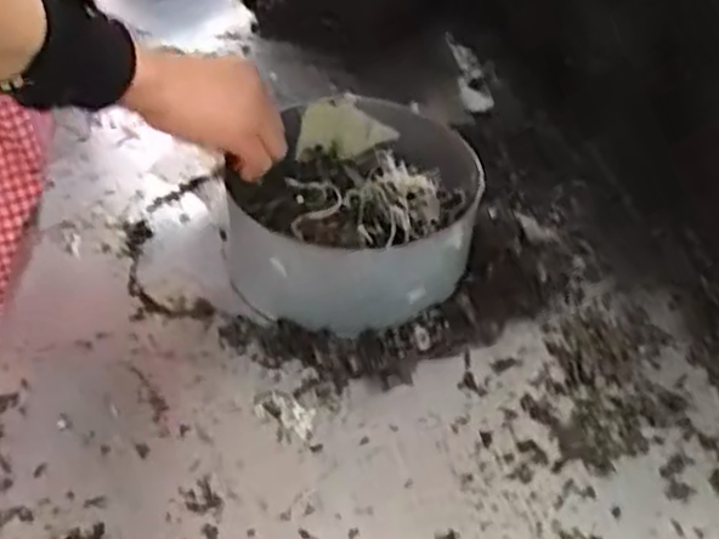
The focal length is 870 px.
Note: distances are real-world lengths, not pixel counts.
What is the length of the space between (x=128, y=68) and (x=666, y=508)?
16.70 inches

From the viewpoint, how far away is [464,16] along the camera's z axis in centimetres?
94.1

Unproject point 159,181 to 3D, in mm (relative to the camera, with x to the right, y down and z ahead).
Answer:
(-177, -78, 763)

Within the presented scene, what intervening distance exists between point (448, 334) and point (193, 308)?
0.617 ft

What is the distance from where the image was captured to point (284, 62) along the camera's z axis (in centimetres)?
93.8

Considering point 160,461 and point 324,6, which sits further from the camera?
point 324,6

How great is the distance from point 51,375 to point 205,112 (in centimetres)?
20.8

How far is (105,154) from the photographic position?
778mm

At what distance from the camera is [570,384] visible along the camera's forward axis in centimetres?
60.8

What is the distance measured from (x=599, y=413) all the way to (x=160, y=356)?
0.989 ft

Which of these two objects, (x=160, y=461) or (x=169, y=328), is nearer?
(x=160, y=461)

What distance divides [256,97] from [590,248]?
308 millimetres

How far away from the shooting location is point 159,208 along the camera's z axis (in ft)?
2.37

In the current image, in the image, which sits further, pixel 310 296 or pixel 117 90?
pixel 310 296

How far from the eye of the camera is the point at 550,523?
0.53 m

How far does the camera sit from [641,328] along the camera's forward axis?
0.65 m

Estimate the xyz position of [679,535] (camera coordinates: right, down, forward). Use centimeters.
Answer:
(18.8, 15.7, 52.2)

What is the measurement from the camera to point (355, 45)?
94.6cm

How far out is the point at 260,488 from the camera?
0.53m

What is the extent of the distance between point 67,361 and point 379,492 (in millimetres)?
236

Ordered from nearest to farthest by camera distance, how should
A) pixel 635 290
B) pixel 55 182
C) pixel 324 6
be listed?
pixel 635 290 < pixel 55 182 < pixel 324 6

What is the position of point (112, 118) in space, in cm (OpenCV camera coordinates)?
(-22.8, -14.0, 79.5)

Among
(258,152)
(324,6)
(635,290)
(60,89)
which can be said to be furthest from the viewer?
(324,6)
